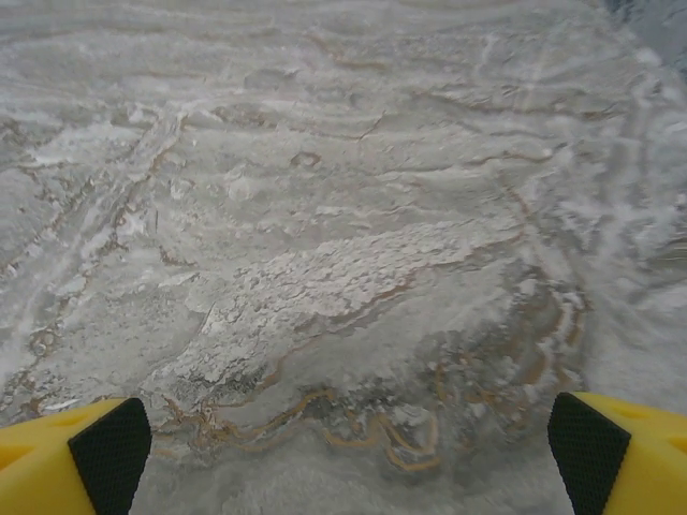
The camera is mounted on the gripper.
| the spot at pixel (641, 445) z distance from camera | 2.6 inches |
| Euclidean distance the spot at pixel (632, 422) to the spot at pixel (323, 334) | 4.1 inches |
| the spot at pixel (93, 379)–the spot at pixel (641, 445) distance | 6.3 inches |
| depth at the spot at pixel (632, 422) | 2.9 inches |
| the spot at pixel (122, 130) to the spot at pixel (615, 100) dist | 11.0 inches |
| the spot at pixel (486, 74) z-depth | 10.1 inches |
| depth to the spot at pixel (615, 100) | 9.5 inches |
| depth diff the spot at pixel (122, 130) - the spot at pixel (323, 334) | 2.8 inches |
